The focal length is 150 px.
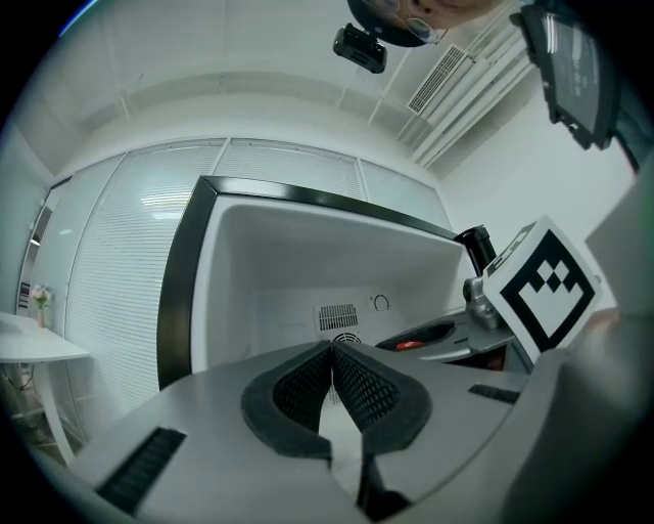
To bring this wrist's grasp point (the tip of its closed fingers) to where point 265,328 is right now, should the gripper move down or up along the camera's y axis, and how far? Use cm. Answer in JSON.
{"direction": "down", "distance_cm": 7.1}

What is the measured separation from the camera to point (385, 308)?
1.260ft

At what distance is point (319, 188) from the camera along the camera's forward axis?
1006mm

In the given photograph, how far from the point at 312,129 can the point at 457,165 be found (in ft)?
5.96

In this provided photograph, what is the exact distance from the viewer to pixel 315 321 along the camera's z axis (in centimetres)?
30.9

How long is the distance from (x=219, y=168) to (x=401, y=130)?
2.19 metres

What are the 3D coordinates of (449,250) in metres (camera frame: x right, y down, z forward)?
(0.220, -0.023, 0.242)

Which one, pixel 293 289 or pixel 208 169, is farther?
pixel 208 169

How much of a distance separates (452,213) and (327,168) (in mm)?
1550

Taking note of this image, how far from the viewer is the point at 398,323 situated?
37.8cm

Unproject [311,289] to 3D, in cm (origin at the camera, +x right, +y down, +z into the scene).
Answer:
(-3.9, 5.8, 33.2)

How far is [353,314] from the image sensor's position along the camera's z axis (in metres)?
0.35

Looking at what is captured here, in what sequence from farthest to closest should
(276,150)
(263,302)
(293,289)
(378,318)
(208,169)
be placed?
(276,150) → (208,169) → (378,318) → (293,289) → (263,302)

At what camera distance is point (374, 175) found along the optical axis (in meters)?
1.25

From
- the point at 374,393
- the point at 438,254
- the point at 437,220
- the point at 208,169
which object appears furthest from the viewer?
the point at 437,220

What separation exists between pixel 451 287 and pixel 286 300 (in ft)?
1.12

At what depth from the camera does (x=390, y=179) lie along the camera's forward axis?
4.302 feet

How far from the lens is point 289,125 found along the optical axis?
45.43 inches

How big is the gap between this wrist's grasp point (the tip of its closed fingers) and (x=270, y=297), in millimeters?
226

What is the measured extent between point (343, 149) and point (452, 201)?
1.49 metres

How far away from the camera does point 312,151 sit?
1.12 meters

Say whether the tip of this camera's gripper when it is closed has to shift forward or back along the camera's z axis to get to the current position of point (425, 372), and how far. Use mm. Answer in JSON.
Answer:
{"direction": "back", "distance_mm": 43}

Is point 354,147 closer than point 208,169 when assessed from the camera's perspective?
No

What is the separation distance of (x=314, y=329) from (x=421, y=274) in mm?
272

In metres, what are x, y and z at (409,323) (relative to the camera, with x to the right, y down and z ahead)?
(0.209, 0.160, 0.363)

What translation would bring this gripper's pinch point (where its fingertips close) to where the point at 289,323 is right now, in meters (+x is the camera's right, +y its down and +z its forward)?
(-0.086, 0.068, 0.180)

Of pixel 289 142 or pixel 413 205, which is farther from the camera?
pixel 413 205
